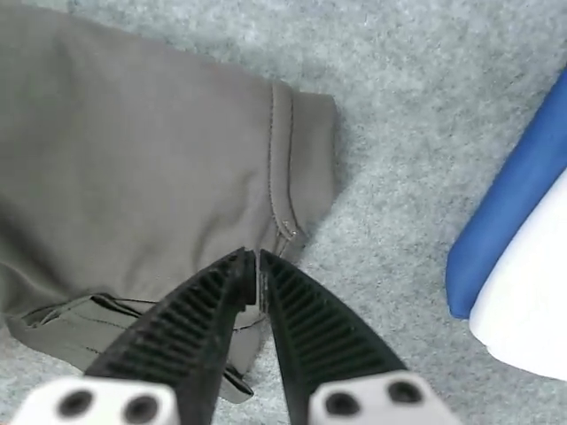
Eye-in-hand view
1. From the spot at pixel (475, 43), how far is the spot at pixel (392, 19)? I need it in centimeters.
3
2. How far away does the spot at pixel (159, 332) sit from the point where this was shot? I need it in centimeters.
9
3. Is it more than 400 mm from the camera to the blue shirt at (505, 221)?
no
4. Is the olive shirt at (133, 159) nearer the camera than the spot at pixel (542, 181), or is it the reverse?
spot at pixel (542, 181)
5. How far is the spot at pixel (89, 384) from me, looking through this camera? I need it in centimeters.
8
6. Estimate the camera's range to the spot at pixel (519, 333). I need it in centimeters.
17
